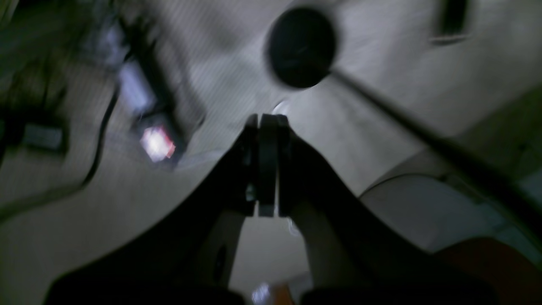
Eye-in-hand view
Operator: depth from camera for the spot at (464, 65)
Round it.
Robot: Close to 0.39 m.
